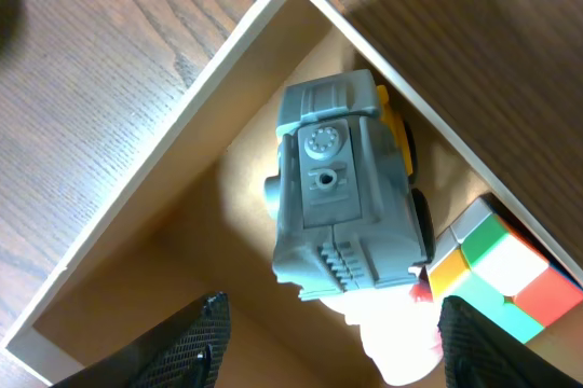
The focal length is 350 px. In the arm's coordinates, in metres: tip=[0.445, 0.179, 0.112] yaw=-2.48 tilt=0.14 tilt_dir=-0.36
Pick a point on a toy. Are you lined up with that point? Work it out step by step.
Toy: at (349, 210)
Where the gripper would land: (337, 276)
Error right in the image ≈ 0.004 m
Error up in the image ≈ 0.023 m
Image right, in the arm's axes = (cos(yaw), sin(yaw)) = (cos(-2.48), sin(-2.48)) = (-0.789, -0.614)
Image up, in the arm's axes = (-sin(yaw), cos(yaw)) = (0.614, -0.789)
Move = error right × image right + error up × image up = 0.004 × (-0.789, -0.614) + 0.023 × (0.614, -0.789) = (0.011, -0.021) m
Target = tip + move = (0.445, 0.179) + (0.011, -0.021) = (0.456, 0.158) m
Length of the move = √(0.011² + (-0.021)²) = 0.024 m
Lined up (within 0.02 m)? 0.024 ≥ 0.02, so no
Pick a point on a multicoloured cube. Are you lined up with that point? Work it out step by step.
Multicoloured cube: at (488, 268)
Where the gripper would land: (337, 276)
Error right in the image ≈ 0.072 m
Error up in the image ≈ -0.027 m, after correcting for the viewing angle (in raw pixels, the point is above the landing spot)
Image right, in the arm's axes = (cos(yaw), sin(yaw)) = (cos(-2.48), sin(-2.48)) = (-0.789, -0.614)
Image up, in the arm's axes = (-sin(yaw), cos(yaw)) = (0.614, -0.789)
Move = error right × image right + error up × image up = 0.072 × (-0.789, -0.614) + (-0.027) × (0.614, -0.789) = (-0.073, -0.023) m
Target = tip + move = (0.445, 0.179) + (-0.073, -0.023) = (0.372, 0.156) m
Length of the move = √((-0.073)² + (-0.023)²) = 0.077 m
Lined up (within 0.02 m)? 0.077 ≥ 0.02, so no
